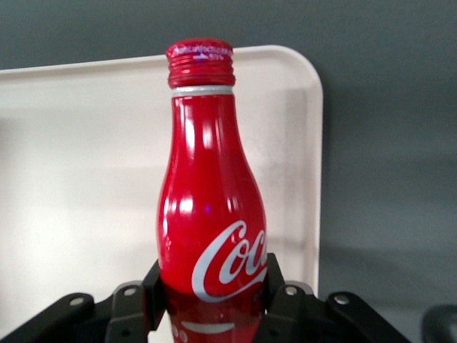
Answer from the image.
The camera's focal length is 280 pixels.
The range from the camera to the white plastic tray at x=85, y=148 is 0.224 m.
